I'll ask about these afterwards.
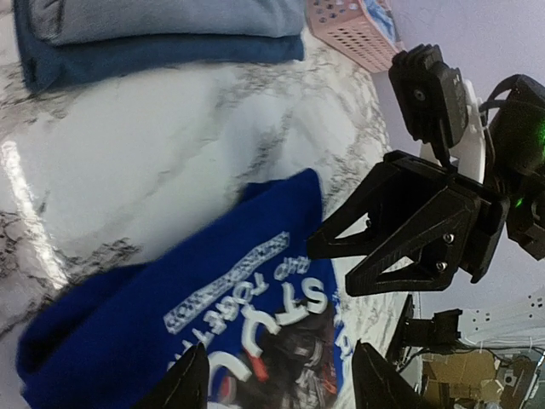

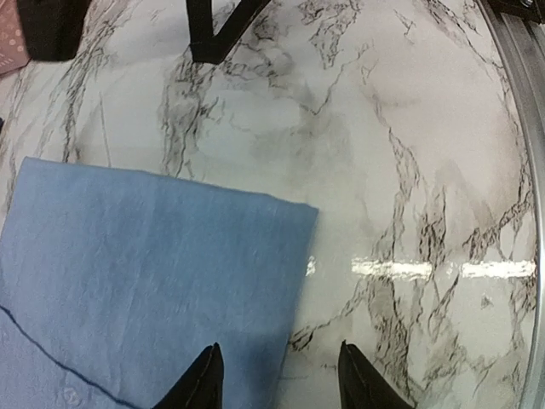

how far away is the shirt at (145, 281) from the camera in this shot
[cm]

Approx. 14.4 centimetres.

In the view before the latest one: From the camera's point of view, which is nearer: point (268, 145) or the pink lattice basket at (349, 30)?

Point (268, 145).

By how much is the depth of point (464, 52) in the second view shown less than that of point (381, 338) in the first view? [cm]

29.5 centimetres.

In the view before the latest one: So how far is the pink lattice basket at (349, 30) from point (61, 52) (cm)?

Approx. 34.9 centimetres.

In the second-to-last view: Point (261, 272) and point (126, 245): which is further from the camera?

Point (261, 272).

